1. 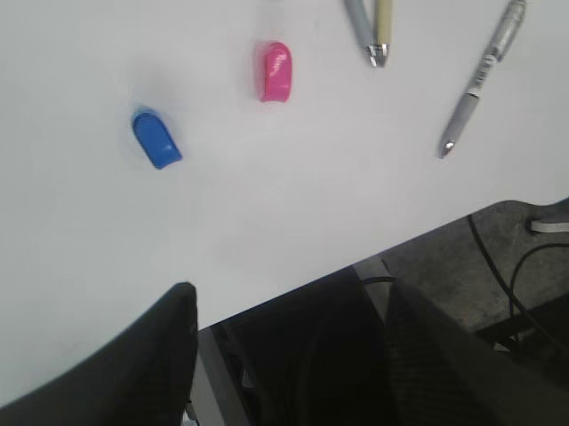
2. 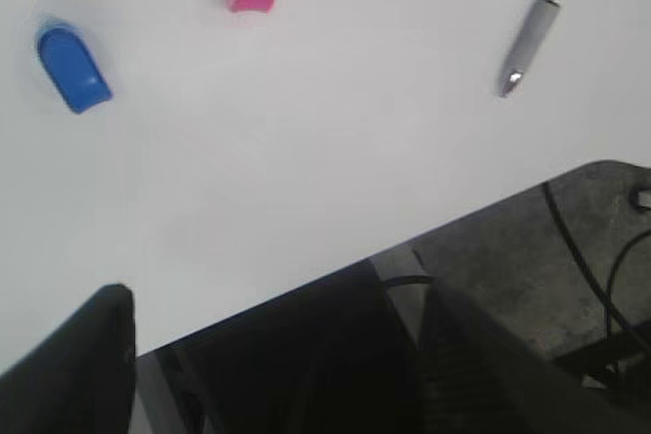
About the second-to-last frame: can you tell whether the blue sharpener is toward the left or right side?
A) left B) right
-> A
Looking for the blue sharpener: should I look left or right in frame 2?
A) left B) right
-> A
